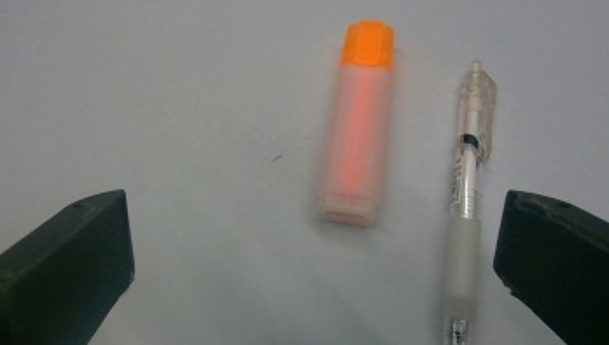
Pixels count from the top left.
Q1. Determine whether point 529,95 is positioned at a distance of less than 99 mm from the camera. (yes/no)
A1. no

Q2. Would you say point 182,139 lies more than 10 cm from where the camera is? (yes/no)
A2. yes

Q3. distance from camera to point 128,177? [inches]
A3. 6.8

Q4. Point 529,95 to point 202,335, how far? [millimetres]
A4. 188

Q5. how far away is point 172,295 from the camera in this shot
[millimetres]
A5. 142

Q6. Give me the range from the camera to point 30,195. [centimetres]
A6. 16.7

